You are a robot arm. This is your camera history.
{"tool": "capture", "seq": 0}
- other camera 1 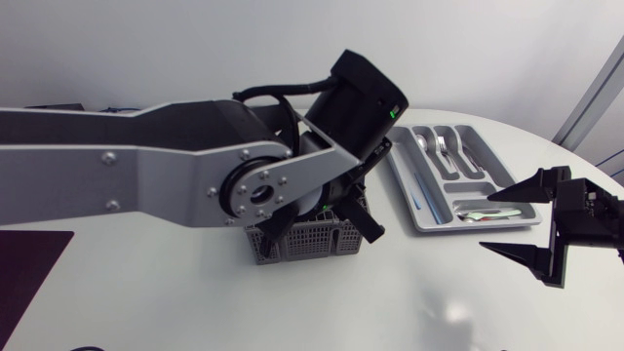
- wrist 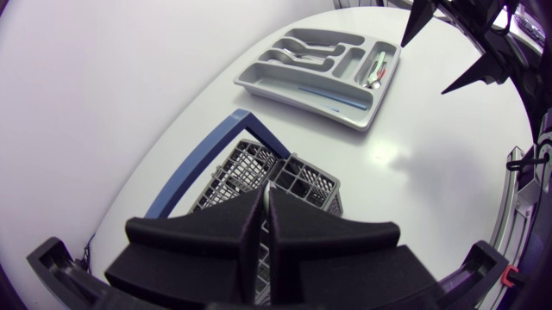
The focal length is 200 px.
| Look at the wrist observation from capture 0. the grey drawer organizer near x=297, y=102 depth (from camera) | 0.372 metres. |
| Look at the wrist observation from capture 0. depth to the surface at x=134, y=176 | 0.578 metres. |
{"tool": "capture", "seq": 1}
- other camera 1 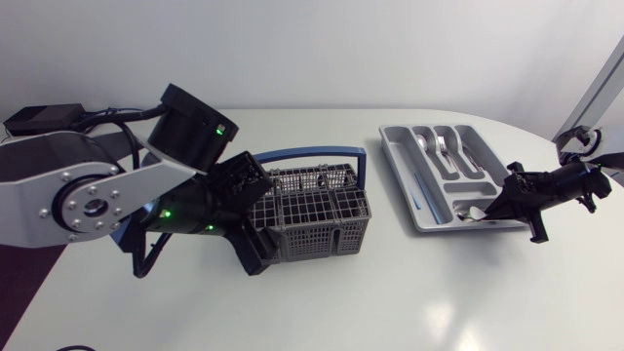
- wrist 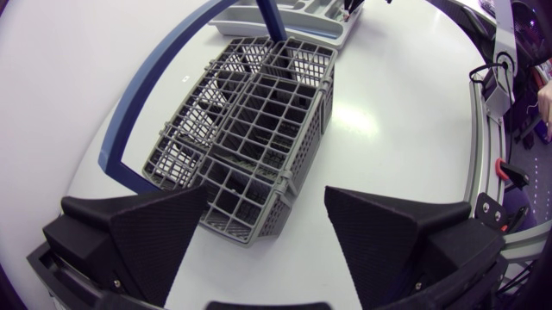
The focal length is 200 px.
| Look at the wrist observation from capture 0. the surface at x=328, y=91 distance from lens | 0.404 metres. |
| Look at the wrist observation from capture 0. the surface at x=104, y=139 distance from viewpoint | 0.492 metres. |
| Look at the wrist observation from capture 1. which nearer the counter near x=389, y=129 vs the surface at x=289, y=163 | The surface at x=289, y=163. |
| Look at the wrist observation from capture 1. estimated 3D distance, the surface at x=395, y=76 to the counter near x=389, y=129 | 0.123 metres. |
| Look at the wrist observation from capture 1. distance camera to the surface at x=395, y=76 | 0.297 metres. |
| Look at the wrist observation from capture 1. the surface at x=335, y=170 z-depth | 0.255 metres. |
